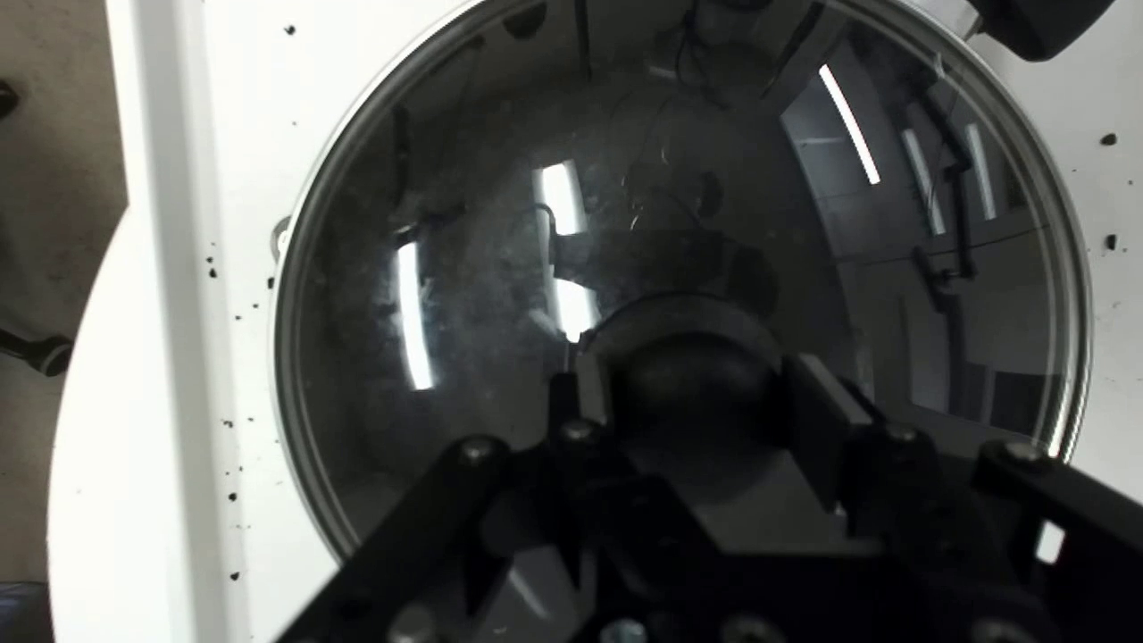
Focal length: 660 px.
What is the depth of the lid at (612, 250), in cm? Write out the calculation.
Real size ≈ 23.9 cm
Endpoints: (280, 297), (1061, 188)
Size in the image = √((1061 - 280)² + (297 - 188)²) = 789 px
Depth = focal length × real size / size in the image = 660 × 23.9 / 789 = 20.0 cm
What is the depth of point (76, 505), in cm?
37.6
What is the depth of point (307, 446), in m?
0.204
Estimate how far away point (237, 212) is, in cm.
32.7
